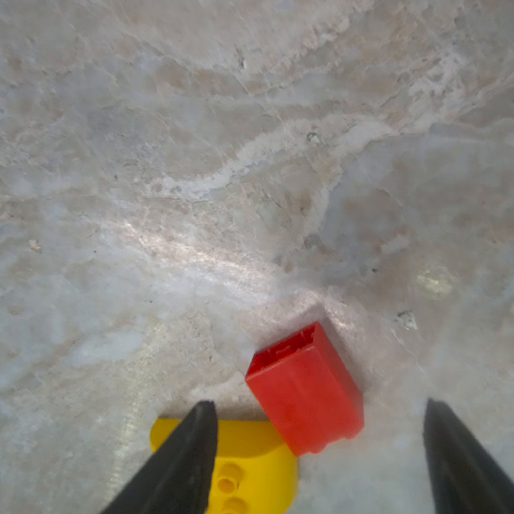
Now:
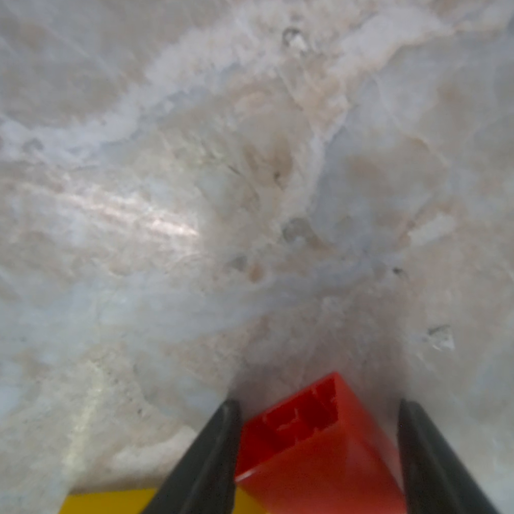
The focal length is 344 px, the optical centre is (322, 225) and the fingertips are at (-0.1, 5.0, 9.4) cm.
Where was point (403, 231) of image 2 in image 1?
[377, 245]
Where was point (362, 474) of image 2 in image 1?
[332, 396]
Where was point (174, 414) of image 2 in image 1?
[231, 362]
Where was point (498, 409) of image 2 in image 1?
[454, 381]
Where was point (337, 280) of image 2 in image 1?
[337, 274]
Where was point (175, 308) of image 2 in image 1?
[239, 286]
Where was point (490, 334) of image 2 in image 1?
[441, 319]
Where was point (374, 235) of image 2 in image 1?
[359, 246]
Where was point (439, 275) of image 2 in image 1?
[402, 274]
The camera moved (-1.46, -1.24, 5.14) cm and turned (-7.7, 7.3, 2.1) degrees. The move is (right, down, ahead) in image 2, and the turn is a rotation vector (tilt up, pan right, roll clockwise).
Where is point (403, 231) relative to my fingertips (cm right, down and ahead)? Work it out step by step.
Same point in image 1: (377, 245)
Lens distortion: small
With the camera's turn undone = (377, 245) rotated by (7.7, -7.3, -2.1) degrees = (333, 197)
Shift in x = 333 - 403 = -70 px
Pixels from centre = 333 - 322 = 11 px
Depth = (focal length * move right - pixels from centre * move ahead) / shift = (344 * (-1.46) - 11 * 5.14) / (-70) = (-502.24 - 56.54) / (-70) = -558.78 / (-70) = 8.0 cm
Right of the camera = (x - centre x) * depth / focal length = (403 - 322) * 8.0 / 344 = 1.9 cm
Down from the camera = (y - centre y) * depth / focal length = (231 - 225) * 8.0 / 344 = 0.1 cm
Offset = (right, down, depth) - fingertips = (1.9, 0.1, 8.0) - (-0.1, 5.0, 9.4) = (2.0, -4.9, -1.4) cm
Between the fingers? no
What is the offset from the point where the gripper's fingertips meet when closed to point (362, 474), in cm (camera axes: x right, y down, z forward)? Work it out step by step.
Same point in image 1: (332, 396)
Lens distortion: small
With the camera's turn undone = (332, 396) rotated by (7.7, -7.3, -2.1) degrees = (294, 342)
Shift in y = 342 - 474 = -132 px
Pixels from centre = 342 - 225 = 117 px
Depth = (focal length * move down - pixels from centre * move ahead) / shift = (344 * (-1.24) - 117 * 5.14) / (-132) = (-426.56 - 601.38) / (-132) = -1027.94 / (-132) = 7.8 cm
Right of the camera ≈ 0.9 cm
Down from the camera ≈ 5.3 cm
Offset = (right, down, depth) - fingertips = (0.9, 5.3, 7.8) - (-0.1, 5.0, 9.4) = (1.0, 0.3, -1.6) cm
Between the fingers? yes
